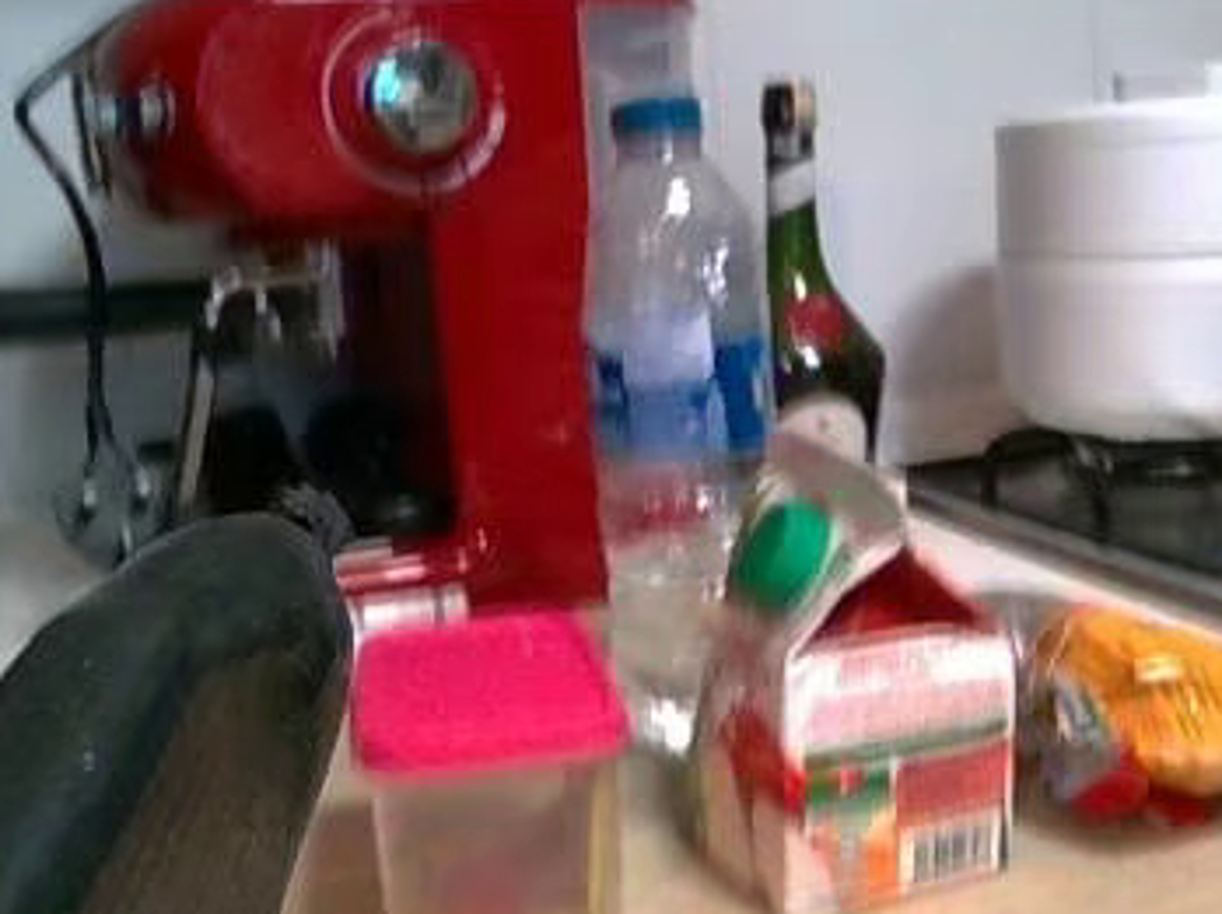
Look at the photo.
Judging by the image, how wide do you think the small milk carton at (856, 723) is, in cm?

~8.2 cm

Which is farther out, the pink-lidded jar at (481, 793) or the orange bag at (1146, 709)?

the orange bag

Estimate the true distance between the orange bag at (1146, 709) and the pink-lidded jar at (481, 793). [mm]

~186 mm

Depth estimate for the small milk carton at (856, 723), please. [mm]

~356 mm

